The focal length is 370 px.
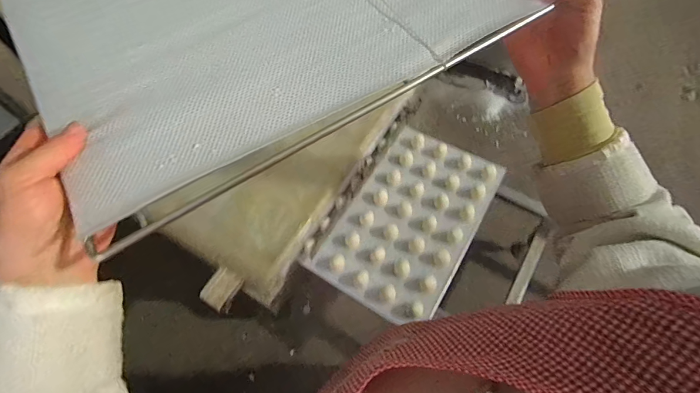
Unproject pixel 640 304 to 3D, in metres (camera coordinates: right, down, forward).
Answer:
(0.168, 0.063, 0.212)

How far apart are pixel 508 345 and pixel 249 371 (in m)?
1.552

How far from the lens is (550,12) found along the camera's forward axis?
1.082 ft

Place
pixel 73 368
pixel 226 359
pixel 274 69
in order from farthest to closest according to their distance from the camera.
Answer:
pixel 226 359
pixel 274 69
pixel 73 368

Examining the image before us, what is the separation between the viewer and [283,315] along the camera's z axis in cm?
155.7

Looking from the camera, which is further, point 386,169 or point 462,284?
point 462,284

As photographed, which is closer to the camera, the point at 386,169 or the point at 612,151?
the point at 612,151

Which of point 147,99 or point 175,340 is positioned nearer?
point 147,99

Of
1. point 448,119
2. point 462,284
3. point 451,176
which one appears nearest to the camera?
point 451,176

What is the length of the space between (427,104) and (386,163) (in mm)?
820

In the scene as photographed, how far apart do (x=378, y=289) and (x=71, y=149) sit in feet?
3.430

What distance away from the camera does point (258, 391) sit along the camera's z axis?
154.5cm

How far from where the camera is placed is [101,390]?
252 millimetres

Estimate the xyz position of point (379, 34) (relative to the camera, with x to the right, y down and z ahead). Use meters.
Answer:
(0.025, -0.137, 0.312)

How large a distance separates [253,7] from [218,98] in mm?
96

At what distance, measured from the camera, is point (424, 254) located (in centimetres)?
127.6

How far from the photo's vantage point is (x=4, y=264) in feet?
0.720

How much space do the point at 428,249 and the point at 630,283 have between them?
101.0 centimetres

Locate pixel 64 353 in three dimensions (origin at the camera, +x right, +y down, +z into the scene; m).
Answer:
(-0.177, 0.098, 0.228)

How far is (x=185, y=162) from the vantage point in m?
0.301

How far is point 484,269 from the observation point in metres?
1.711

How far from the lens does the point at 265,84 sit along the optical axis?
33.0cm

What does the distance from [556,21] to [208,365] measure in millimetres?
1663
